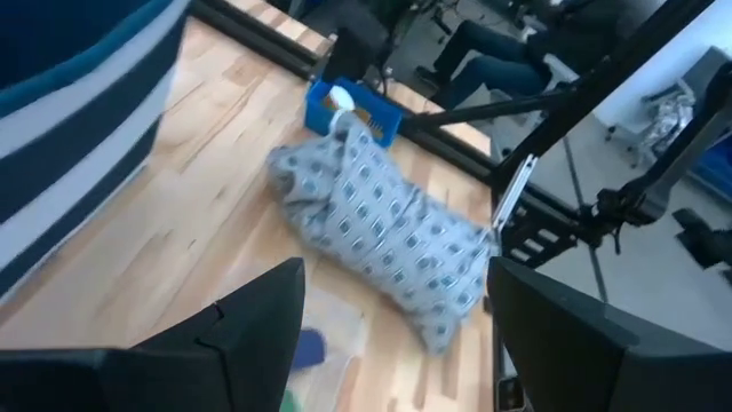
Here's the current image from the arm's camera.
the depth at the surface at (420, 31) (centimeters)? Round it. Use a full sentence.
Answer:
Measured from the camera, the surface at (420, 31) is 336 cm away.
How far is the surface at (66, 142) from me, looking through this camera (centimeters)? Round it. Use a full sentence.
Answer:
From where the picture was taken, the surface at (66, 142) is about 22 cm away.
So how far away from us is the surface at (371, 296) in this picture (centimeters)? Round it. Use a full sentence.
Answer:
The range from the camera to the surface at (371, 296) is 48 cm.
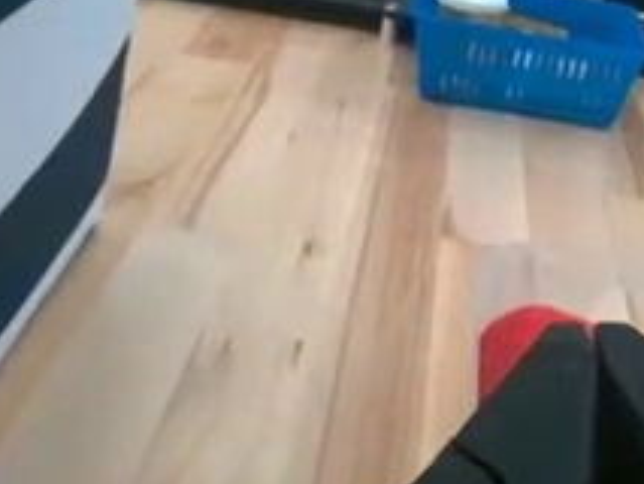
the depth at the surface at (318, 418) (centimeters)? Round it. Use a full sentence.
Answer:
Measured from the camera, the surface at (318, 418) is 35 cm away.
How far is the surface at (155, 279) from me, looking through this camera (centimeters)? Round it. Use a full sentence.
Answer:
From where the picture was taken, the surface at (155, 279) is about 42 cm away.
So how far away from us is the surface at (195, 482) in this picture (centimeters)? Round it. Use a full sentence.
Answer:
The range from the camera to the surface at (195, 482) is 32 cm.
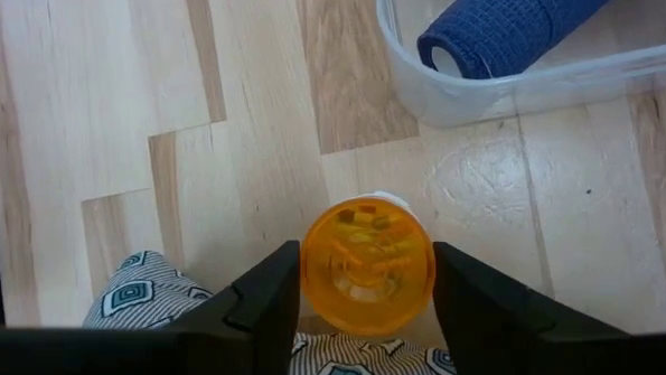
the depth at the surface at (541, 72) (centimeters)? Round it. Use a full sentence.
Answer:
Measured from the camera, the surface at (541, 72) is 15 cm away.
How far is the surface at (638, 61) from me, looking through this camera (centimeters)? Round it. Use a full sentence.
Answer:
From where the picture was taken, the surface at (638, 61) is about 16 cm away.
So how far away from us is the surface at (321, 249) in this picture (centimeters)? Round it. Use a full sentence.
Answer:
The range from the camera to the surface at (321, 249) is 10 cm.
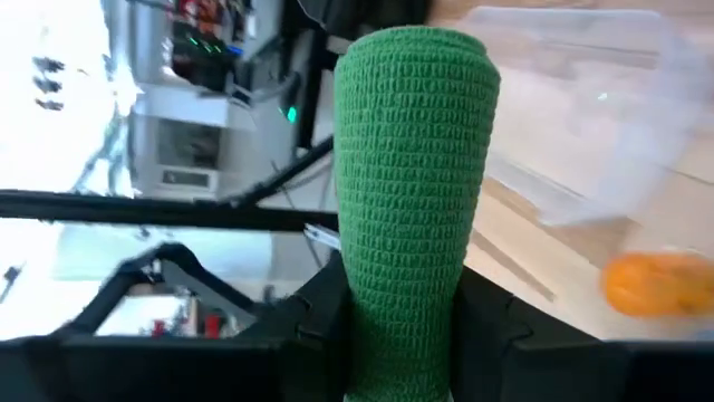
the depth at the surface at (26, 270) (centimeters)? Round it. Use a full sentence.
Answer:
Measured from the camera, the surface at (26, 270) is 316 cm away.
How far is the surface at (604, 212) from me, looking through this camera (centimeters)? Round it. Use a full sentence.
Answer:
From where the picture was taken, the surface at (604, 212) is about 30 cm away.
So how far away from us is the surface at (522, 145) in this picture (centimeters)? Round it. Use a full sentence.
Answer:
The range from the camera to the surface at (522, 145) is 37 cm.
